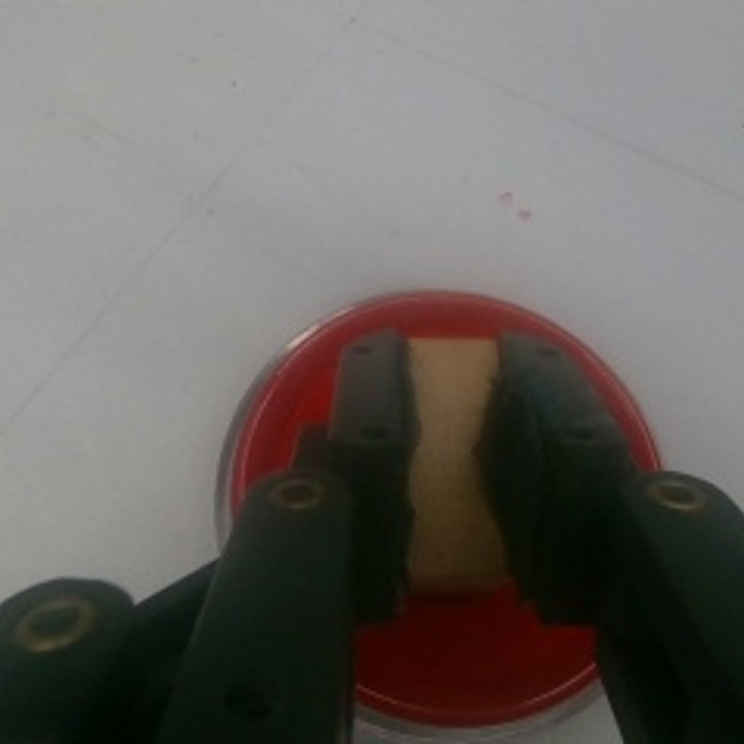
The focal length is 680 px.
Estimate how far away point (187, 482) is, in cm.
12.8
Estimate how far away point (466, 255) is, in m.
0.154
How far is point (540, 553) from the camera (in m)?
0.078
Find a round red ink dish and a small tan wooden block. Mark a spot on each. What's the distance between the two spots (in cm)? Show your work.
Round red ink dish: at (469, 674), depth ~ 10.4 cm
Small tan wooden block: at (454, 562), depth ~ 8.7 cm
Offset in the image plane ~ 2.2 cm
Depth offset = 10.4 - 8.7 = 1.7 cm
Straight-line distance = sqrt(offset in the image plane**2 + depth offset**2) = sqrt(2.2**2 + 1.7**2) = 2.8 cm
